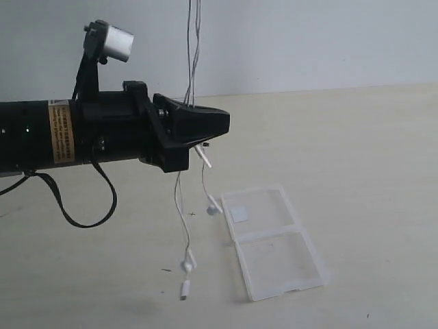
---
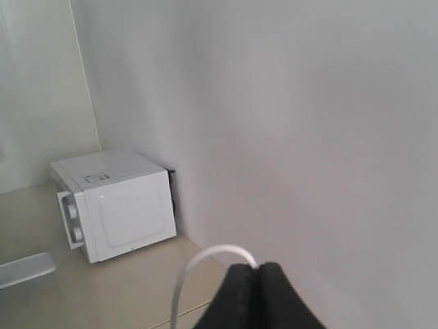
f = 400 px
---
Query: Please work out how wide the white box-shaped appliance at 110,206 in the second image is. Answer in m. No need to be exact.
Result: 0.4
